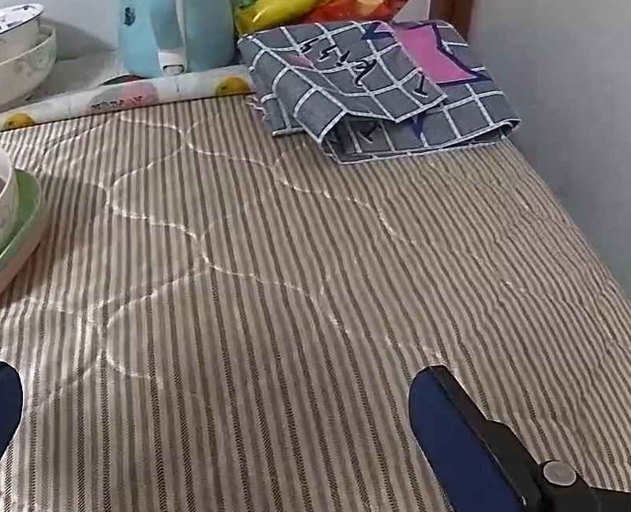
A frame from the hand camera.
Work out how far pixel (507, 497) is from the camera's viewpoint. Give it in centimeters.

7.5 cm

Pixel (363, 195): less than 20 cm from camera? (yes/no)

no

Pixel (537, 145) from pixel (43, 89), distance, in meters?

0.669 m

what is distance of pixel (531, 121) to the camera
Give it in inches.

24.6 in

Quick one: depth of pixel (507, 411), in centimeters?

29.8 cm

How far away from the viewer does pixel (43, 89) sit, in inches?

20.7 in

